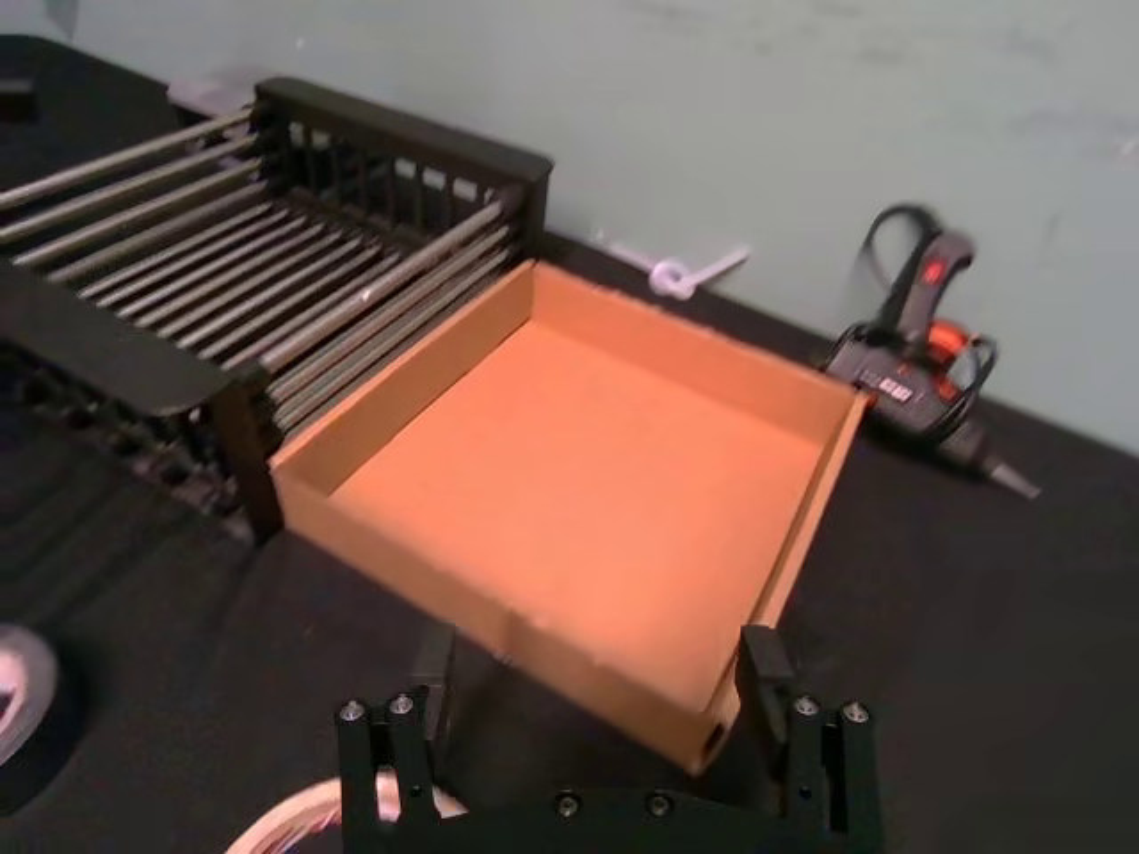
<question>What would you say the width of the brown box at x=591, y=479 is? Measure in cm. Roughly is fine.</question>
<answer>Just about 20 cm.</answer>
